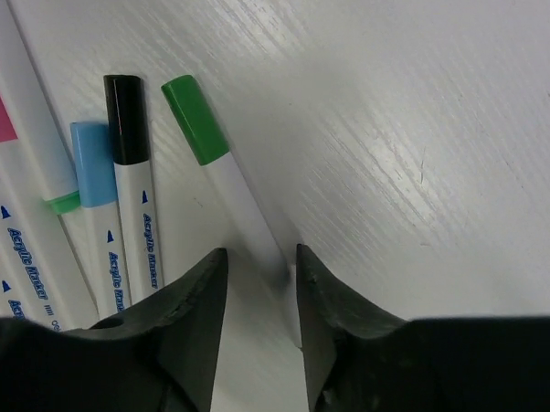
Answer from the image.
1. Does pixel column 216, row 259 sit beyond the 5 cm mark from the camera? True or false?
true
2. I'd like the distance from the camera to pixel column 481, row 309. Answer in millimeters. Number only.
162
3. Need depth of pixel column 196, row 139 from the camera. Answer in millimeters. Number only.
129
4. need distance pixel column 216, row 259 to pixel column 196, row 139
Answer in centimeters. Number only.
4.3
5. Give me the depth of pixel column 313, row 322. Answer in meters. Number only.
0.073
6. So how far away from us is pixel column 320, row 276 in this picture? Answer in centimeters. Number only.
10.8
